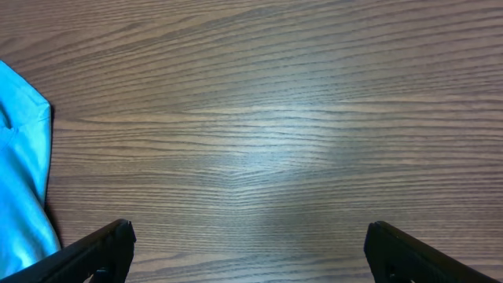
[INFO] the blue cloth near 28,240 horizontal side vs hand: Left.
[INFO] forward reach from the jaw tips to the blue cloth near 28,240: 15 centimetres.
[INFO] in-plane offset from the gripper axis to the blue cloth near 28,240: 26 centimetres to the left / 16 centimetres down.
